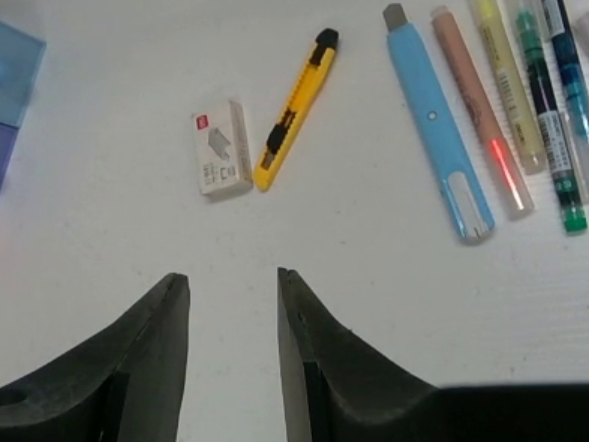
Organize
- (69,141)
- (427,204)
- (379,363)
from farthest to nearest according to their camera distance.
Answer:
(69,141) → (427,204) → (379,363)

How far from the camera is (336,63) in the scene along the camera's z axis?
351 mm

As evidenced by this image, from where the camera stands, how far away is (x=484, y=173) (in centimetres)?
30.9

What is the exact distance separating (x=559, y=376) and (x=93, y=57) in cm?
37.3

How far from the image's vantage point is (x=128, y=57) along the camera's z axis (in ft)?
1.391

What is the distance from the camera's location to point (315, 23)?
1.184 feet

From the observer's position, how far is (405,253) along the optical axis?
0.321 m

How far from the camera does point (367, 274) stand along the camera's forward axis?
0.328 meters

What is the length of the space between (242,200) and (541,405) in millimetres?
339

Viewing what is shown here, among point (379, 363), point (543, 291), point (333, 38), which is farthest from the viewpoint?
point (333, 38)

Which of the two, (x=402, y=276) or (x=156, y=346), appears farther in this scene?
(x=402, y=276)

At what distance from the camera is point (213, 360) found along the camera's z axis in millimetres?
363

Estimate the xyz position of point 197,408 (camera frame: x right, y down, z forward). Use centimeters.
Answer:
(-6.1, 11.6, 36.4)

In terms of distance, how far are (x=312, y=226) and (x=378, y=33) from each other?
0.118 metres

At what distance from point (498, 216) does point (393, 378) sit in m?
0.241

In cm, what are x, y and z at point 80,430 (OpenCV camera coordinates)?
(-2.2, 2.2, 6.0)

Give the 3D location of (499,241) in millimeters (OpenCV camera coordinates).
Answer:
(102, 10, 302)

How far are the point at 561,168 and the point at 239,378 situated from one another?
0.688 ft

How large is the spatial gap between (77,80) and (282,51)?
0.584 ft

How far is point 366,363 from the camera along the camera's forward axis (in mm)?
88

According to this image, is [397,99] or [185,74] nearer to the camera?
[397,99]

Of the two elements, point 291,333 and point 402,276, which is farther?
point 402,276

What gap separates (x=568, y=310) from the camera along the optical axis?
11.25 inches
